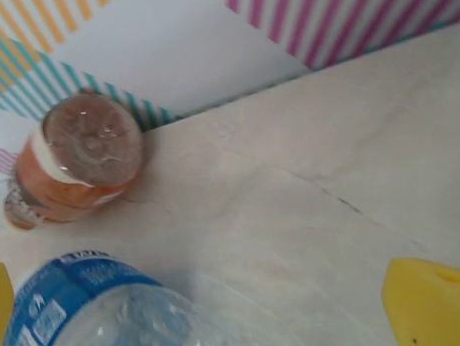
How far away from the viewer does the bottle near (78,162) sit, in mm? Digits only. 194
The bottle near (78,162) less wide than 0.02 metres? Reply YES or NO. NO
